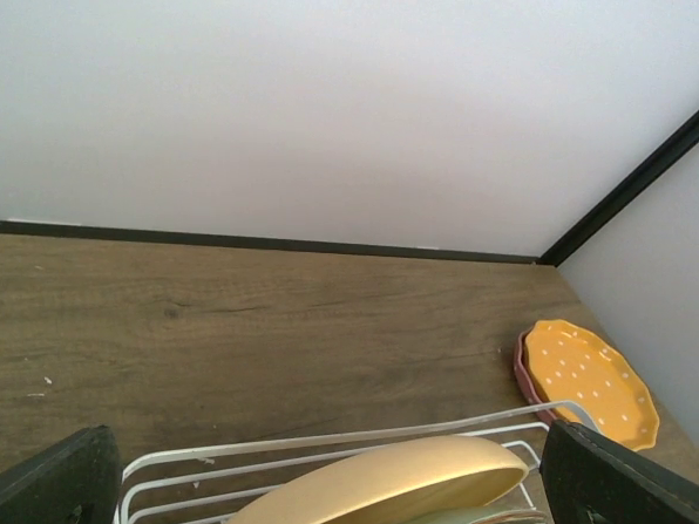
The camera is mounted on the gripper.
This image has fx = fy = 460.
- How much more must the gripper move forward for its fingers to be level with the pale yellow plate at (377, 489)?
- 6.5 cm
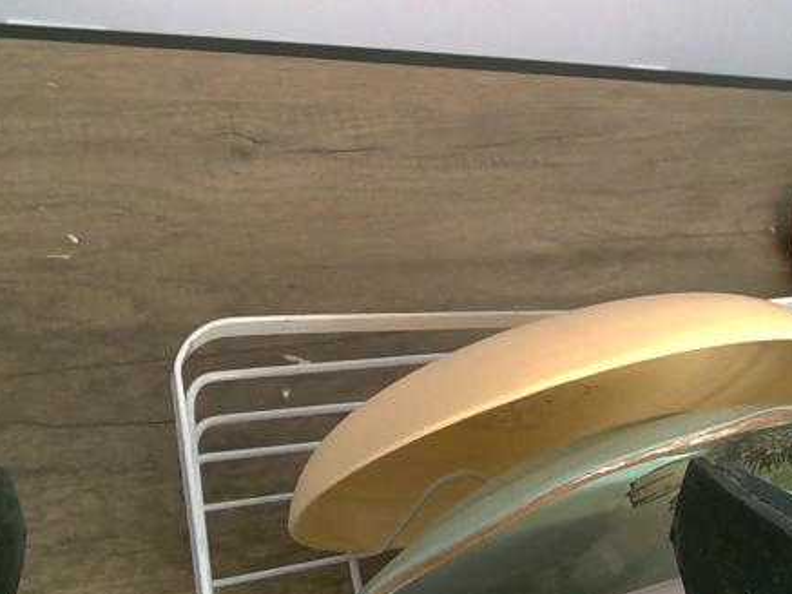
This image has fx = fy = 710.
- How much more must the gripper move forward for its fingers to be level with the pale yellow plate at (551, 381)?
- 7.2 cm
